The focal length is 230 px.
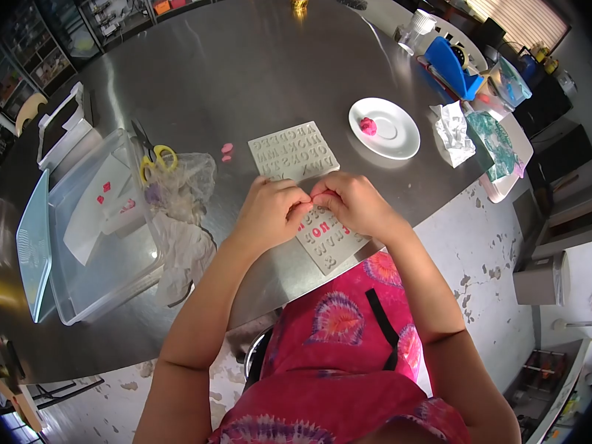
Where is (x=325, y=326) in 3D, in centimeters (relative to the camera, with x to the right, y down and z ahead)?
(5.8, 19.9, 39.7)

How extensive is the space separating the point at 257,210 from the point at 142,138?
322 millimetres

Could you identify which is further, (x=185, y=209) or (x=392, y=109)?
(x=392, y=109)

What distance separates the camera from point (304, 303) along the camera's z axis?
0.447 meters

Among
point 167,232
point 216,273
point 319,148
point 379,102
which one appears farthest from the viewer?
point 379,102

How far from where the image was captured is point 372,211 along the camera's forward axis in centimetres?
26.3

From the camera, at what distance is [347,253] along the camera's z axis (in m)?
0.332

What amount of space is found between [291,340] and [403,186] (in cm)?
35.4

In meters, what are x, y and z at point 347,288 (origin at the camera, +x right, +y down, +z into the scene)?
(0.118, 0.152, 0.494)

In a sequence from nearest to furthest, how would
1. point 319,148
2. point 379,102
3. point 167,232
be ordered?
point 167,232, point 319,148, point 379,102

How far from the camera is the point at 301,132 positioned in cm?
38.1

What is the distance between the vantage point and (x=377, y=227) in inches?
10.35

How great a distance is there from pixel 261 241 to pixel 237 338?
0.926m

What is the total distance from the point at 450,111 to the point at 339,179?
1.357 feet

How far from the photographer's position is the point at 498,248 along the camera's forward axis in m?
1.232

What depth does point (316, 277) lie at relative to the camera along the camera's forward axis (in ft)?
1.064

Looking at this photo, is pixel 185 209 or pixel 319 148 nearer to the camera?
pixel 185 209

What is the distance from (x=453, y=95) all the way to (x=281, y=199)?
26.32 inches

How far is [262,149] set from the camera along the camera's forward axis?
367mm

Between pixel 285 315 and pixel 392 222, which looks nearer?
pixel 392 222

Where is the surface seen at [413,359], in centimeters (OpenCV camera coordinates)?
(24.9, 28.8, 36.6)

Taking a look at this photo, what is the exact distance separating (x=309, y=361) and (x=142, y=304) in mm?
290

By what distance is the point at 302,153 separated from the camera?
371mm
